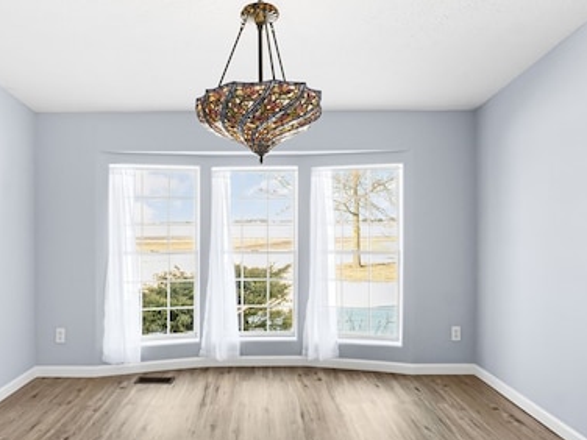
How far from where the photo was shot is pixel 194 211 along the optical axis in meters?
4.71

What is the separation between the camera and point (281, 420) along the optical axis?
331 cm

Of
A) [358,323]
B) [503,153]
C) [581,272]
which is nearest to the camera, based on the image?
[581,272]

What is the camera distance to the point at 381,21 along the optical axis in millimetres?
2706

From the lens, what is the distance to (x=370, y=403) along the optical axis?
3.72 metres

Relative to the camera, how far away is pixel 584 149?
9.62 ft

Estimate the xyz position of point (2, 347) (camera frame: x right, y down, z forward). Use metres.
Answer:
(-2.39, 1.04, 3.63)

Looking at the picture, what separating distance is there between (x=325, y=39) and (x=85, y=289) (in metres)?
3.16

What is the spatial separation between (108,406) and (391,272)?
286 centimetres

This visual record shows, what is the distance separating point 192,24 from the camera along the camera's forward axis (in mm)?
2661

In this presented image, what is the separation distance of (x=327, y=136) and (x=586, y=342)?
2667mm

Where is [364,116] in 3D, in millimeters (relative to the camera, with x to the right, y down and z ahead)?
(679, -1014, 4590)

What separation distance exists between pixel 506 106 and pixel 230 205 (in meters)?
2.62

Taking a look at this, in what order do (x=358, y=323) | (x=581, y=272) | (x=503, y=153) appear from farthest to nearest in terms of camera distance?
(x=358, y=323), (x=503, y=153), (x=581, y=272)

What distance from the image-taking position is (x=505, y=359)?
3.97 m

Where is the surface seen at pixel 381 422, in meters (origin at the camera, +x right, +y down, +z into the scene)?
(0.61, 1.44, 3.34)

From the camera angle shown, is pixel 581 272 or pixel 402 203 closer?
pixel 581 272

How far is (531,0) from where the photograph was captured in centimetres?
255

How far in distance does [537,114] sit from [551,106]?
0.18 m

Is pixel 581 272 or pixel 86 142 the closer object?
pixel 581 272

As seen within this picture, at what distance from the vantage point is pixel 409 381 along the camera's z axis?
14.1 ft

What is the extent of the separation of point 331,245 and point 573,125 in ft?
7.58
